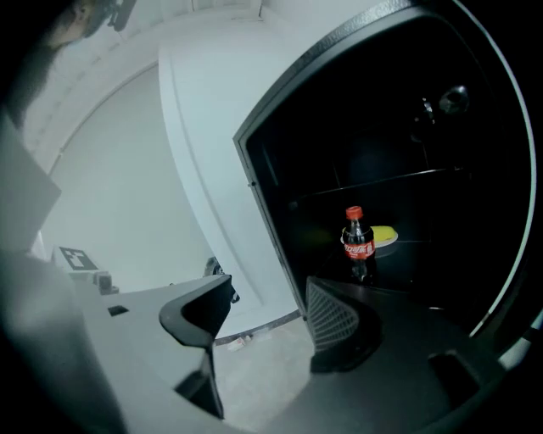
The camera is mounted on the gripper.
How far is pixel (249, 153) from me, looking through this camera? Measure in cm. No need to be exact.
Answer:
~23 centimetres
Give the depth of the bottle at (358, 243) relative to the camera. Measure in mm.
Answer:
~208 millimetres
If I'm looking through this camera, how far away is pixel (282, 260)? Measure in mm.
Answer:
~276 millimetres
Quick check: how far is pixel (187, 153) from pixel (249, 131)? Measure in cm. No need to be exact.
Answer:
~56 centimetres
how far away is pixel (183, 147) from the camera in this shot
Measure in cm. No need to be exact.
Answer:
~54 centimetres
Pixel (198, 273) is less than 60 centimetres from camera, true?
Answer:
no
